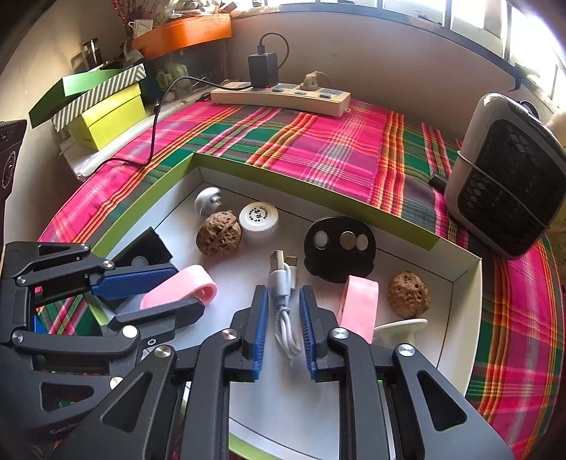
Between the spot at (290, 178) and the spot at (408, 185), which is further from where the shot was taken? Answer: The spot at (408, 185).
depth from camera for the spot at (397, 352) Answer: 6.4cm.
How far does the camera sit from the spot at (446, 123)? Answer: 30.1cm.
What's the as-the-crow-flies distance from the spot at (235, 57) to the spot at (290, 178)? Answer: 54.3cm.
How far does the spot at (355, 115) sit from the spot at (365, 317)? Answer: 31.6cm.
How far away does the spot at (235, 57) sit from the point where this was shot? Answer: 42.8cm.
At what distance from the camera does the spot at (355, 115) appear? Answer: 29.5cm.
